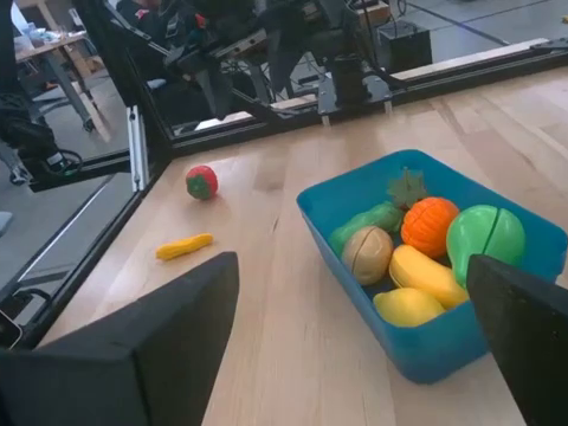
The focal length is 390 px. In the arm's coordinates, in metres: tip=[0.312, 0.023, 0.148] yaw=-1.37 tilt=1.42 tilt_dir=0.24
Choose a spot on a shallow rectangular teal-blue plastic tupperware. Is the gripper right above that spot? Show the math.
Shallow rectangular teal-blue plastic tupperware: at (430, 349)
Where the gripper would land: below the image
Offset right in the image ≈ 0.023 m
Offset up in the image ≈ 0.063 m
Image right, in the arm's axes = (cos(yaw), sin(yaw)) = (cos(-1.37), sin(-1.37)) = (0.199, -0.980)
Image up, in the arm's axes = (-sin(yaw), cos(yaw)) = (0.980, 0.199)
Move = offset right * image right + offset up * image up = 0.023 * (0.199, -0.980) + 0.063 * (0.980, 0.199) = (0.066, -0.010) m
Goal = tip + move = (0.312, 0.023) + (0.066, -0.010) = (0.378, 0.013) m
Distance to move = sqrt(0.066^2 + (-0.010)^2) = 0.067 m
Lined up (within 0.02 m)? 0.067 >= 0.02, so no
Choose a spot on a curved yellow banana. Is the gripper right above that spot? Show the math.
Curved yellow banana: at (189, 244)
Where the gripper would land: below the image
Offset right in the image ≈ -0.201 m
Offset up in the image ≈ 0.281 m
Image right, in the arm's axes = (cos(yaw), sin(yaw)) = (cos(-1.37), sin(-1.37)) = (0.199, -0.980)
Image up, in the arm's axes = (-sin(yaw), cos(yaw)) = (0.980, 0.199)
Move = offset right * image right + offset up * image up = -0.201 * (0.199, -0.980) + 0.281 * (0.980, 0.199) = (0.235, 0.253) m
Goal = tip + move = (0.312, 0.023) + (0.235, 0.253) = (0.547, 0.276) m
Distance to move = sqrt(0.235^2 + 0.253^2) = 0.345 m
Lined up (within 0.02 m)? 0.345 >= 0.02, so no
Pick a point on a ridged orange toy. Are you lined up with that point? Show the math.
Ridged orange toy: at (430, 218)
Where the gripper would land: below the image
Offset right in the image ≈ 0.053 m
Offset up in the image ≈ 0.183 m
Image right, in the arm's axes = (cos(yaw), sin(yaw)) = (cos(-1.37), sin(-1.37)) = (0.199, -0.980)
Image up, in the arm's axes = (-sin(yaw), cos(yaw)) = (0.980, 0.199)
Move = offset right * image right + offset up * image up = 0.053 * (0.199, -0.980) + 0.183 * (0.980, 0.199) = (0.190, -0.016) m
Goal = tip + move = (0.312, 0.023) + (0.190, -0.016) = (0.502, 0.007) m
Distance to move = sqrt(0.190^2 + (-0.016)^2) = 0.191 m
Lined up (within 0.02 m)? 0.191 >= 0.02, so no
